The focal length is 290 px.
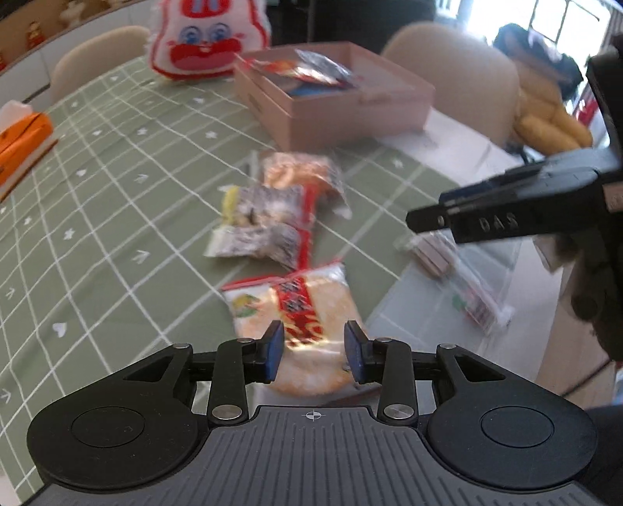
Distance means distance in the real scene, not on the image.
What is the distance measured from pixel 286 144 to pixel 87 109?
17.60 inches

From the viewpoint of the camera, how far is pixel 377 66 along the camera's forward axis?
0.359 m

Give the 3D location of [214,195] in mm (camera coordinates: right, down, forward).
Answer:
(-89, -57, 252)

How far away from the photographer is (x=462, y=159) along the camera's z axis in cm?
31.3

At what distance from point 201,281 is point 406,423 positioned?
0.588 feet

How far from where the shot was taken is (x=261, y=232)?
207 mm

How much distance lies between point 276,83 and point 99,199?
23.4cm

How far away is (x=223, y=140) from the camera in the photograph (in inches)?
11.97

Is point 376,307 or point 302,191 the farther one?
point 302,191

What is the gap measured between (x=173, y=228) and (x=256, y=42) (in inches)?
14.72

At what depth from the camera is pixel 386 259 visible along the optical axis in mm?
224

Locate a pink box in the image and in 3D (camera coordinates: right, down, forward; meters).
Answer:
[312,117], at (0.000, -0.136, 0.259)

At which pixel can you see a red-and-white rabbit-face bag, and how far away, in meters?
(210, 39), 0.351 meters

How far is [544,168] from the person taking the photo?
0.440 ft

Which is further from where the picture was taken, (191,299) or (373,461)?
(191,299)

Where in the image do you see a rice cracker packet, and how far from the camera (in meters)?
(296,311), 0.162 meters

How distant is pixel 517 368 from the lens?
174 millimetres

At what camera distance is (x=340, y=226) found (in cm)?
23.8

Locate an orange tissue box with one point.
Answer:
(20, 144)

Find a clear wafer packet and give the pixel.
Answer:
(460, 280)

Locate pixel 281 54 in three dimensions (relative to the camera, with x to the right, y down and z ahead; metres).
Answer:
(-0.045, -0.301, 0.353)

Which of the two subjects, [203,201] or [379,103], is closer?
[203,201]
